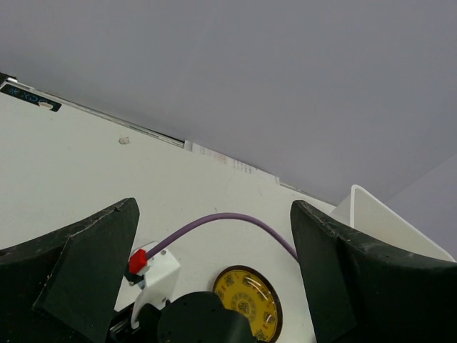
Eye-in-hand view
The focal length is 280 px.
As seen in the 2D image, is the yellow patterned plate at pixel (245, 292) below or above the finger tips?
below
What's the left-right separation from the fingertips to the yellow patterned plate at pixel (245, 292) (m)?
0.048 metres right
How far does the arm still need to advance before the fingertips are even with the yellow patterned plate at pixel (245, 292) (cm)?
8.4 centimetres
